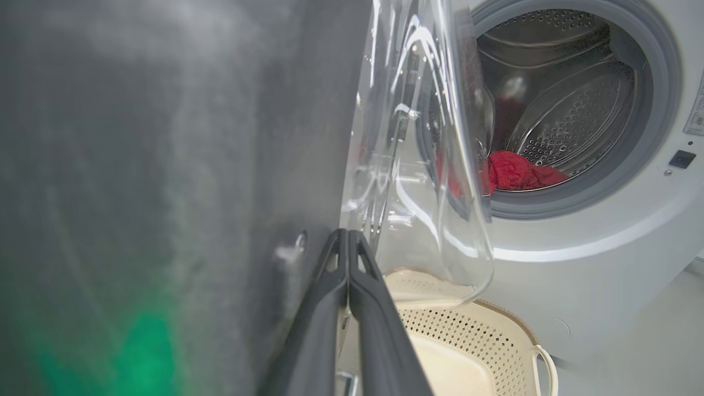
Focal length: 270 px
Input: Check if the surface at <550, 339> is closer to camera than the surface at <480, 16>.
Output: no
Input: how far is the surface at <499, 263> from the surface at <531, 307> in real life
Output: 12.4 cm
Input: Find the distance between the surface at <533, 295> and the camera.
Output: 50.0 cm
Input: Please give distance of the surface at <550, 339> from the surface at <533, 295>.
Output: 13.0 cm
Input: What is the depth value of the surface at <499, 263>?
Output: 49.2 cm
Input: Quick sanity check: the surface at <531, 307> more than 70 cm out from the camera?
Output: no
Input: What is the depth separation between the surface at <641, 106> and the surface at <533, 267>, the farther of the two?
Output: 13.5 cm
